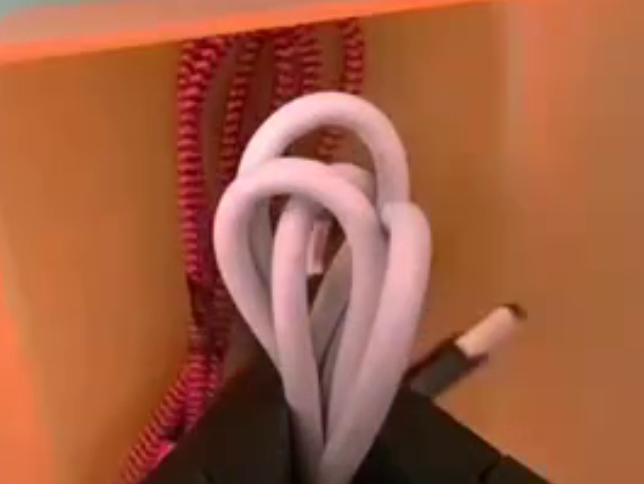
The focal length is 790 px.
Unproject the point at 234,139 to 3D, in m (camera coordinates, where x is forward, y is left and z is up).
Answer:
(0.161, 0.018, 0.021)

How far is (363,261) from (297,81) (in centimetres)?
8.0

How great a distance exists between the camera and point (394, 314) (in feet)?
0.266

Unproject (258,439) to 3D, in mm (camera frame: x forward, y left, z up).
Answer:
(77, 6, -19)

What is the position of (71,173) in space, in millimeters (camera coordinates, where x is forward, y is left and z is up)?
(169, 55, 15)

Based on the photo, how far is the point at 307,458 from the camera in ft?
0.283

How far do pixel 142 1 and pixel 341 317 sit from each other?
10.5 cm

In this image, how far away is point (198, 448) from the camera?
0.242ft

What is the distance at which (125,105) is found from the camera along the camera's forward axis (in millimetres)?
170

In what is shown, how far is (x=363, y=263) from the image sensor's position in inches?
3.32

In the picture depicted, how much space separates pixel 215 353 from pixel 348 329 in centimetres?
9.3

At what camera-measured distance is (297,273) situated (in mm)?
88

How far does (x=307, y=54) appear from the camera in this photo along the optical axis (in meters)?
0.156

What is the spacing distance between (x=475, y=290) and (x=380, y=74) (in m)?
0.061

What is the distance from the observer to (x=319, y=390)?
0.286 ft

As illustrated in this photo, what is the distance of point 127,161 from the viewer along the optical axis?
175mm
